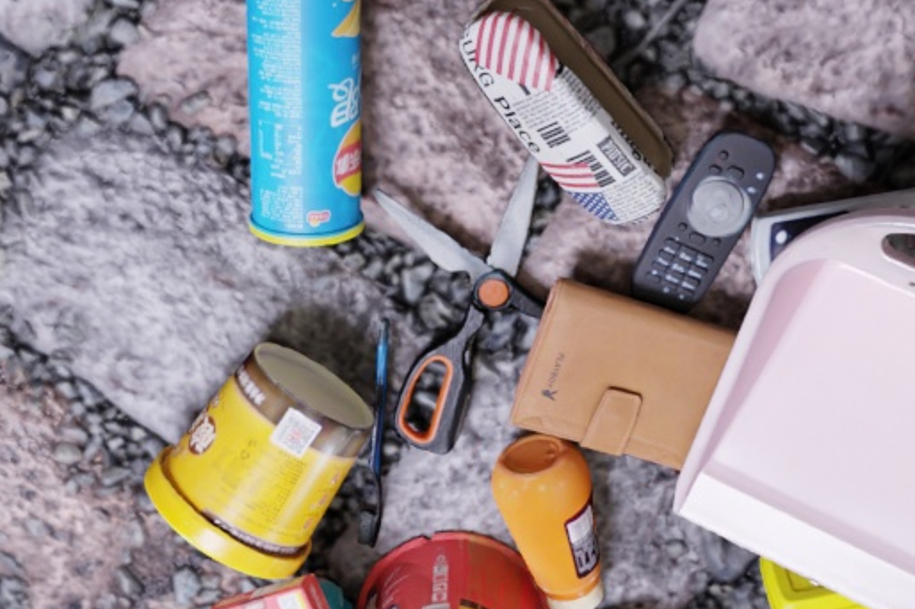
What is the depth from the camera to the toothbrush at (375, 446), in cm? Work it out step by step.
Opposite edges: (380, 318), (370, 547)
True span parallel to the image plane ≈ 15.4 cm
Apparent span = √((380 - 370)² + (547 - 318)²) = 229 px
Focal length ≈ 1630 px
Distance from the camera = focal length · true span / apparent span = 1630 · 15.4 / 229 = 109.6 cm
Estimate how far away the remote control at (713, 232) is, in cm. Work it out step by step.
Opposite edges: (756, 137), (651, 302)
True span parallel to the image plane ≈ 12.4 cm
Apparent span = √((756 - 651)² + (302 - 137)²) = 196 px
Distance from the camera = focal length · true span / apparent span = 1630 · 12.4 / 196 = 103.1 cm
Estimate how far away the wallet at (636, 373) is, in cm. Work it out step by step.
Opposite edges: (531, 347), (708, 405)
True span parallel to the image plane ≈ 12.0 cm
Apparent span = √((708 - 531)² + (405 - 347)²) = 186 px
Distance from the camera = focal length · true span / apparent span = 1630 · 12.0 / 186 = 105.2 cm
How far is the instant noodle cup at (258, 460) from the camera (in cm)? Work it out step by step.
Opposite edges: (338, 377), (195, 548)
True span parallel to the image plane ≈ 14.5 cm
Apparent span = √((338 - 195)² + (548 - 377)²) = 223 px
Distance from the camera = focal length · true span / apparent span = 1630 · 14.5 / 223 = 106.0 cm
